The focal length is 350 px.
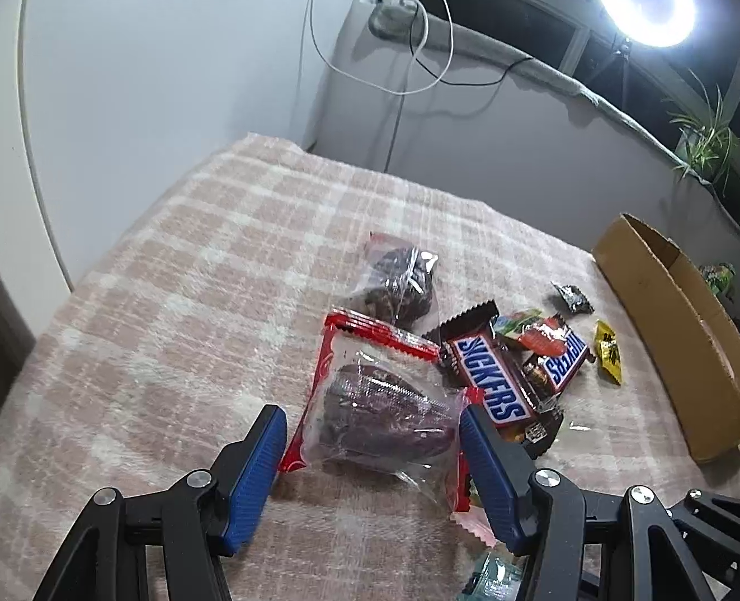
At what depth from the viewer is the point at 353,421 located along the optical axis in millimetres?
99

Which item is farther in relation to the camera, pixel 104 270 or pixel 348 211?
pixel 348 211

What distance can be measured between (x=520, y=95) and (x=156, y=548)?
753 millimetres

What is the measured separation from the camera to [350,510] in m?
0.10

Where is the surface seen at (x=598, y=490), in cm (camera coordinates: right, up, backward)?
(11.8, -9.6, -12.7)

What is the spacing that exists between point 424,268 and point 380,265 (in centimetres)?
2.2

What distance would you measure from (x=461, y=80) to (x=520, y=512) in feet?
2.23

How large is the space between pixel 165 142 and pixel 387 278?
185mm

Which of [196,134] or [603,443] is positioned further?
[196,134]

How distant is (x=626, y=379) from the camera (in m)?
0.20

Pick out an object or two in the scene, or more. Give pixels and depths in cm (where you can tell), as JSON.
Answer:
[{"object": "open cardboard box", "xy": [676, 331]}, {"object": "clear red-edged bag", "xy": [380, 414]}, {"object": "teal packet", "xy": [491, 588], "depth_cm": 8.7}, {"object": "pink checked cloth", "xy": [184, 297], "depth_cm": 15.0}]

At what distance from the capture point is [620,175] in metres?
0.58

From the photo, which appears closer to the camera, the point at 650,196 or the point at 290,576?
the point at 290,576

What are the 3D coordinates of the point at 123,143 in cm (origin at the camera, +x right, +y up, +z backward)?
(-14.5, 9.6, -14.9)

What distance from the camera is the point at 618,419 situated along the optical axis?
167mm

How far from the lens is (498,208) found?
27.64 inches

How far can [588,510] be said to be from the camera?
60mm

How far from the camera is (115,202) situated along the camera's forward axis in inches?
6.38
